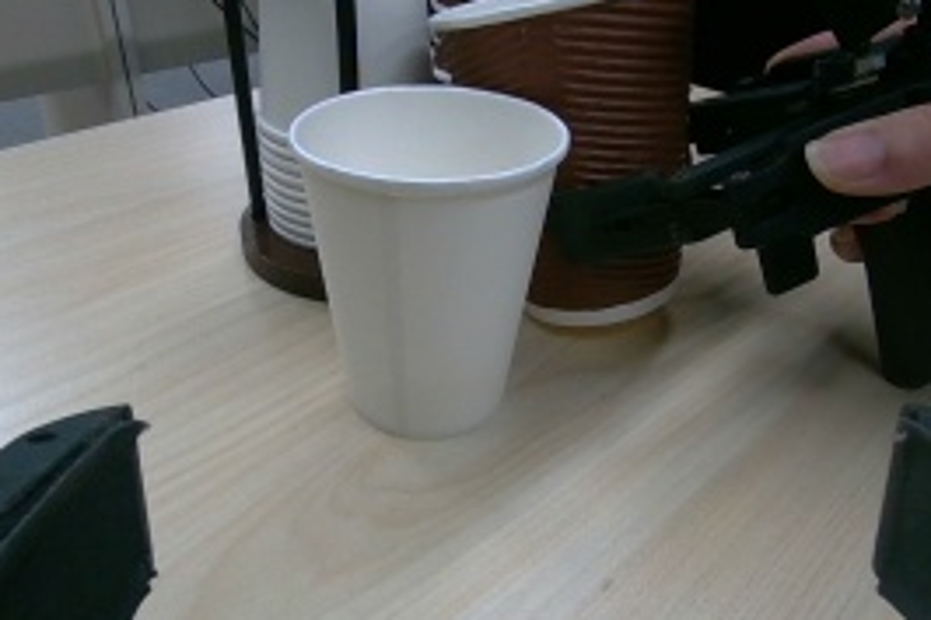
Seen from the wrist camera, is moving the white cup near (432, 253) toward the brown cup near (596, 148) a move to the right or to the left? Right
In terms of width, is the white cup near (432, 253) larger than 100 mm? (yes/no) No
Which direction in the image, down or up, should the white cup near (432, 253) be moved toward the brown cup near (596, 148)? Up
